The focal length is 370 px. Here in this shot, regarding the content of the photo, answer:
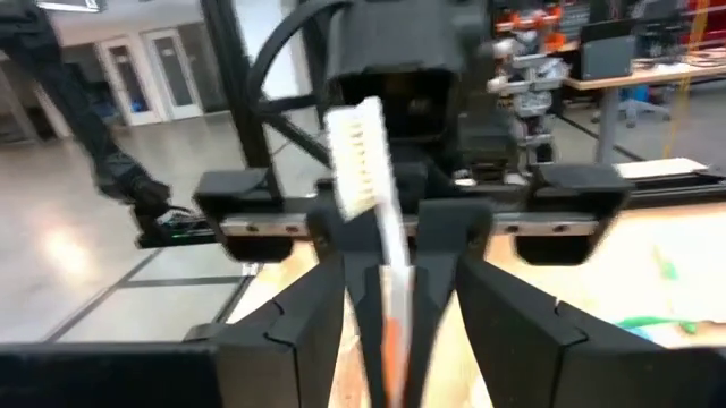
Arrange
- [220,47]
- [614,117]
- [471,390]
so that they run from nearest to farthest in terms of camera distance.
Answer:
[471,390]
[220,47]
[614,117]

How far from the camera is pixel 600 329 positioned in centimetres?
6.2

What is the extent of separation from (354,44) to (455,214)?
0.070 m

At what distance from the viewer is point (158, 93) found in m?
5.002

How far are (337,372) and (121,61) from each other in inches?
231.44

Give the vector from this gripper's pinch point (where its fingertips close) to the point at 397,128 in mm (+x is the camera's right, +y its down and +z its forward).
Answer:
(2, -50, 38)

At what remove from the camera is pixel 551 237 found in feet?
0.510

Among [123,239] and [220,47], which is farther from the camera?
[123,239]

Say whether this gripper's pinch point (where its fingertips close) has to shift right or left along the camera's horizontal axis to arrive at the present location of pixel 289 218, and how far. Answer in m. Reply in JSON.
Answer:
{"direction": "left", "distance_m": 0.043}

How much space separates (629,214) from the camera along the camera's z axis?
0.530 metres

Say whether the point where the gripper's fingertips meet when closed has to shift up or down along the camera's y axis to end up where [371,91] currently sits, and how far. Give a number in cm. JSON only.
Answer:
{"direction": "up", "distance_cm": 5.9}

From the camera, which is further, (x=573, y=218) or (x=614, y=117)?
(x=614, y=117)

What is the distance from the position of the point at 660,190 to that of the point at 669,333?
0.315m

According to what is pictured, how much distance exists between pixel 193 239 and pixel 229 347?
2.291 feet

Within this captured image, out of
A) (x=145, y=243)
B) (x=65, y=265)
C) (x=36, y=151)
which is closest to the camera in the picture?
(x=145, y=243)

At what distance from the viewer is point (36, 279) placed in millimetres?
2399

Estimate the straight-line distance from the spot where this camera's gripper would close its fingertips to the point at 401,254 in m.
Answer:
0.019

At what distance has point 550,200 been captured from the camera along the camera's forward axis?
14.1 centimetres

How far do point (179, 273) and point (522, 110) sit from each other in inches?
87.38

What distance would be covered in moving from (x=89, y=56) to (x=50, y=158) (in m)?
1.606

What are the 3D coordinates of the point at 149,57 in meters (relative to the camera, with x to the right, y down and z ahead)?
(-2.864, -1.968, 4.798)

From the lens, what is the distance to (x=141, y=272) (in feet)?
7.550

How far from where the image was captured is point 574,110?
155.42 inches

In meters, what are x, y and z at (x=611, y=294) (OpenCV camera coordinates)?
(0.269, 0.096, 0.395)

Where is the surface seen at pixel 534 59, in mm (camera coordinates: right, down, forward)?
(880, -760, 1888)

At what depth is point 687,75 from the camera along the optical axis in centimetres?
174.3

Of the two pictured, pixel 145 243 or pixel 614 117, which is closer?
pixel 145 243
